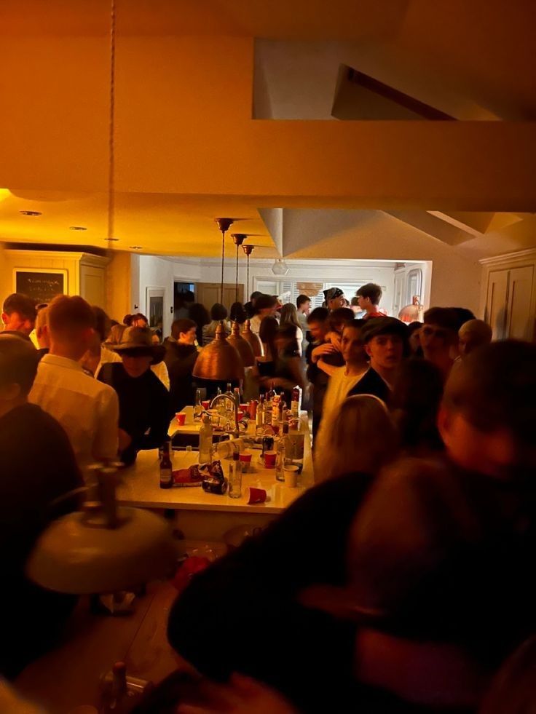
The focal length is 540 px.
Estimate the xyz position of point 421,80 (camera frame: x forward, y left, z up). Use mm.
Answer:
(2900, -822, 1484)

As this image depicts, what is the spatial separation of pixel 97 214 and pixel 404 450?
2.93m

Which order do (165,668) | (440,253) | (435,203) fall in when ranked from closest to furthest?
(165,668) < (435,203) < (440,253)

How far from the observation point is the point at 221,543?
2729mm

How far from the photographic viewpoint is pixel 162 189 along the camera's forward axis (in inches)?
99.6

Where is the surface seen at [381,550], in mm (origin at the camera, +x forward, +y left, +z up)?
(704, -147, -252)

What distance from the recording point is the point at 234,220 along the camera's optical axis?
3.62m

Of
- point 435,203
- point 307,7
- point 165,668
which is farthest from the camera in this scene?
point 435,203

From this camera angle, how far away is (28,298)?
13.0ft

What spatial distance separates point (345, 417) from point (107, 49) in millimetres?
2085

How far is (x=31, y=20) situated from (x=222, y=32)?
0.85 meters

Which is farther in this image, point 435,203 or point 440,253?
point 440,253

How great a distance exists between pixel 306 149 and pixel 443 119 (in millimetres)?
1084

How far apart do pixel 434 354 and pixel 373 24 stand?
1745 mm

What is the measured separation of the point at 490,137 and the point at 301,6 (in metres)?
1.01

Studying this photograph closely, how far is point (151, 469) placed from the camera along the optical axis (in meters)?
3.39

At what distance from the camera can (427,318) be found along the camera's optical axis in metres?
3.36

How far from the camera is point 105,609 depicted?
2.19 metres

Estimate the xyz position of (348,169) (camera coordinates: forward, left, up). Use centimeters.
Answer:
(251, -37, 87)

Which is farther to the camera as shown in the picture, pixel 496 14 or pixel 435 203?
pixel 435 203

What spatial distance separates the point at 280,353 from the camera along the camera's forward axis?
16.7 ft

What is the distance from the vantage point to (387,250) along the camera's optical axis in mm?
6016
